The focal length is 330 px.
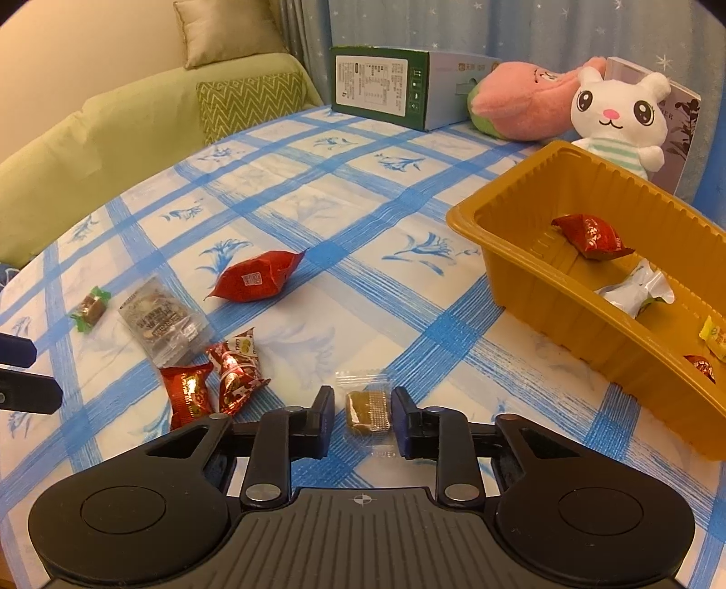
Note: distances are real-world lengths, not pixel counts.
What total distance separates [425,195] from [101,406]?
324 mm

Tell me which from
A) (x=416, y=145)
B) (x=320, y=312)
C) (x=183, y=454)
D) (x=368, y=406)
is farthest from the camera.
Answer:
(x=416, y=145)

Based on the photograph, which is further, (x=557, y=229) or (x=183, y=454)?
(x=557, y=229)

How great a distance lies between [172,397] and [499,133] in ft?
1.698

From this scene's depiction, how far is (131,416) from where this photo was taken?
6.53 inches

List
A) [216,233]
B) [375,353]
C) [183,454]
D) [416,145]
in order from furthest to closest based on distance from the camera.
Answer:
[416,145] > [216,233] > [375,353] > [183,454]

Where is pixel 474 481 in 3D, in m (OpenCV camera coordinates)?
(0.023, 0.034, 0.060)

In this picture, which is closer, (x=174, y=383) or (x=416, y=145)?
(x=174, y=383)

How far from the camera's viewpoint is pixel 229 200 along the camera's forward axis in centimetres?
32.7

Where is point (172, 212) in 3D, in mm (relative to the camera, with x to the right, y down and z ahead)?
(-209, -112, 324)

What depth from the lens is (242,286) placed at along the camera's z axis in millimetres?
215

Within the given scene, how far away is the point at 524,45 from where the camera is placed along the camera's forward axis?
50.8cm

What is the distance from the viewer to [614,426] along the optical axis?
0.490 ft

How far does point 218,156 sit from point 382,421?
442 mm

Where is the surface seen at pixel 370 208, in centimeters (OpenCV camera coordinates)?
(0.8, -9.6, 30.0)

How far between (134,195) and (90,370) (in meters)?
0.289

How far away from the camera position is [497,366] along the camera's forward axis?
0.185 metres

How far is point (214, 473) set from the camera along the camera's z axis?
66mm

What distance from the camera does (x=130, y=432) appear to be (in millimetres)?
159

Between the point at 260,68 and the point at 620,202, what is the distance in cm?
134.4

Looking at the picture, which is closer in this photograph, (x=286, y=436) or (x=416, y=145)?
(x=286, y=436)

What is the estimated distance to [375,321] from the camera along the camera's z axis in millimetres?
212

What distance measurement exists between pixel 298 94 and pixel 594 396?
4.345ft
